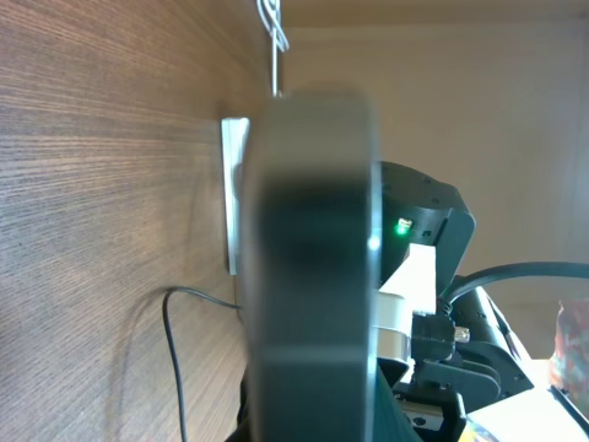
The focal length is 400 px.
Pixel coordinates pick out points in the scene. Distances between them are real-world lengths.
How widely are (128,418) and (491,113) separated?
83.9cm

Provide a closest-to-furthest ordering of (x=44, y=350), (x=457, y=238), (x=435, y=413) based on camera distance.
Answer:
(x=435, y=413), (x=457, y=238), (x=44, y=350)

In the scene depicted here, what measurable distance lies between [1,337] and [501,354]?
26.1 cm

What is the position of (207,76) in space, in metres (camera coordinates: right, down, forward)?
(-0.096, -0.162, 0.457)

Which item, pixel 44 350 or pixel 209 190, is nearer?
pixel 44 350

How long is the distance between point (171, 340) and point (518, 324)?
2.833 feet

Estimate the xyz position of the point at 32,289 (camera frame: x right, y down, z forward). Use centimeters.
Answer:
(-13.7, 3.6, 22.2)

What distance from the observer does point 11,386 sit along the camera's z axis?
210mm

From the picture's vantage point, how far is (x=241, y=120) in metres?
0.50

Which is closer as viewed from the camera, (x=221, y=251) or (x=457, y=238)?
(x=457, y=238)

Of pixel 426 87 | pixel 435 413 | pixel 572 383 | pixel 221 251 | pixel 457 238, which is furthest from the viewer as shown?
pixel 572 383

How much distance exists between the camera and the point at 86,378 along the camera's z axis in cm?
26.3

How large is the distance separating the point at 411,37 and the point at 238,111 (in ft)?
1.51

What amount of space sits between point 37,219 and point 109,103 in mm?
100

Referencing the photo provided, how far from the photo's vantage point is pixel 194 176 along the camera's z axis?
42.1 centimetres

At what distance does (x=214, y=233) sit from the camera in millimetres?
477

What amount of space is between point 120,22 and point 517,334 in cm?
100.7

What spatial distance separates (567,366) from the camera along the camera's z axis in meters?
2.47

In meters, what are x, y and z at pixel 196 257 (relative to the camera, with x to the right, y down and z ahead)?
(-0.101, 0.038, 0.430)

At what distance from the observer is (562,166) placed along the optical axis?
2.694ft

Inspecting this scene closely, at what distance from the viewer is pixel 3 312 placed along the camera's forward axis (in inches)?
8.07

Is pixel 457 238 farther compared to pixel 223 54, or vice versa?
pixel 223 54

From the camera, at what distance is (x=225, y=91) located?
0.51 m
